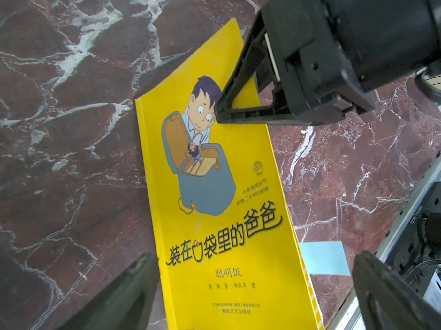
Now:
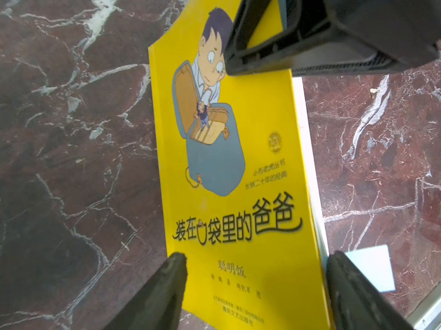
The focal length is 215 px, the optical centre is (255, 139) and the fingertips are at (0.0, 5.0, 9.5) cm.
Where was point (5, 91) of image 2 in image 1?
out of view
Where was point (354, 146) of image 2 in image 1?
[291, 174]
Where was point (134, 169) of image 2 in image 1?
[98, 198]
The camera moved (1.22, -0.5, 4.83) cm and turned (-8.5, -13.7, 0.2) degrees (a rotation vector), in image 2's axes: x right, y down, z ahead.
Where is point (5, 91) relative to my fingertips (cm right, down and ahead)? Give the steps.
In image 1: out of view, so can't triangulate
Estimated depth ≈ 18.6 cm
Right of the camera ≈ -21.7 cm
Down from the camera ≈ -3.9 cm
Offset = (right, down, depth) − fingertips = (-21.7, -3.9, 18.6) − (0.0, 5.0, 9.5) = (-21.7, -8.9, 9.1) cm
Would closing now pinch that exact spot? no
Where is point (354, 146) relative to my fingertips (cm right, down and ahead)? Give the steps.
In image 1: (291, 174)
Lens distortion: small
With the camera's turn undone = (291, 174) rotated by (8.5, 13.7, -0.2) degrees = (346, 143)
Shift in x = 346 − 354 = -8 px, too small to triangulate
Estimated depth ≈ 23.2 cm
Right of the camera = (x − centre x) × depth / focal length = (354 − 255) × 23.2 / 215 = 10.7 cm
Down from the camera = (y − centre y) × depth / focal length = (146 − 139) × 23.2 / 215 = 0.8 cm
Offset = (right, down, depth) − fingertips = (10.7, 0.8, 23.2) − (0.0, 5.0, 9.5) = (10.7, -4.2, 13.7) cm
Would closing now pinch that exact spot? no
